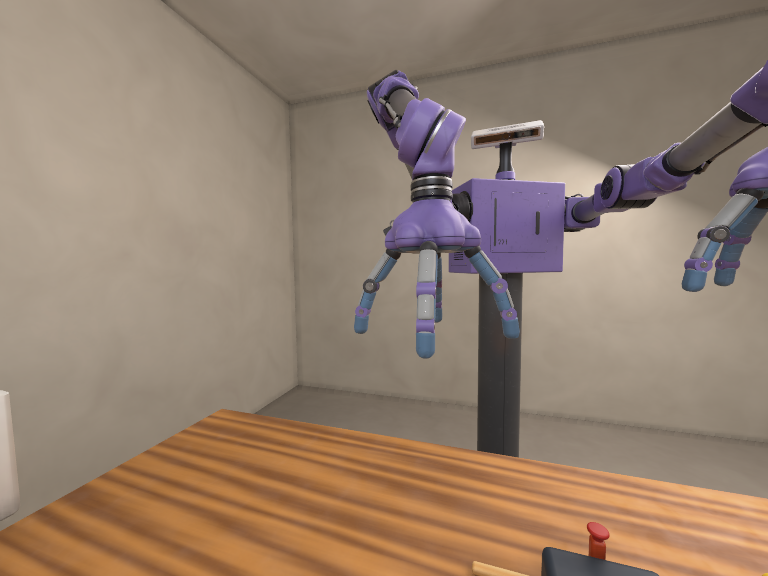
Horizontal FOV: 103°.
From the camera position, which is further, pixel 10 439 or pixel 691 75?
pixel 691 75

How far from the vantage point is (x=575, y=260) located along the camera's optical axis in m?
2.19

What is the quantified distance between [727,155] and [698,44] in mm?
707

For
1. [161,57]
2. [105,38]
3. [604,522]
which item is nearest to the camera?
[604,522]

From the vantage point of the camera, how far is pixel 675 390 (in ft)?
6.77

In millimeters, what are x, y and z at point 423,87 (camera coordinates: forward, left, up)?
(2417, -310, 1571)

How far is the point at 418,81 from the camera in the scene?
2.42 m

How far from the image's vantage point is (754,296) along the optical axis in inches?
75.03

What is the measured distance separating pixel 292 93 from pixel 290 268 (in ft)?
4.87

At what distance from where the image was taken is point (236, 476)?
1.901 ft

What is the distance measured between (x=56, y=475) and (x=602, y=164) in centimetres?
338.1

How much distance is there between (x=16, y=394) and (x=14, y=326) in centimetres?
26.0

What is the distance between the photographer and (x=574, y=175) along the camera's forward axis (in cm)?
215.0

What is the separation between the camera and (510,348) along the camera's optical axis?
3.518 feet

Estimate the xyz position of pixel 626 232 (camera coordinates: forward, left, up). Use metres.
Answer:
(2.082, -1.637, 0.375)

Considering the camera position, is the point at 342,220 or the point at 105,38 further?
the point at 342,220

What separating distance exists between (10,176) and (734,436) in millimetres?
3993

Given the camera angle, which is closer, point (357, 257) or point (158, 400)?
point (158, 400)

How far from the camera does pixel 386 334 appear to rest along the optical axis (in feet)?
8.73

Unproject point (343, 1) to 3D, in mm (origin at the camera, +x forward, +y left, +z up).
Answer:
(1705, 224, 1584)

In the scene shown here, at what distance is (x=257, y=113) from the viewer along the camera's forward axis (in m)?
2.41

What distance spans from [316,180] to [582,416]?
2838mm

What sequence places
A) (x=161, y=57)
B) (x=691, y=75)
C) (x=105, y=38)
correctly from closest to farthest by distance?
1. (x=105, y=38)
2. (x=161, y=57)
3. (x=691, y=75)
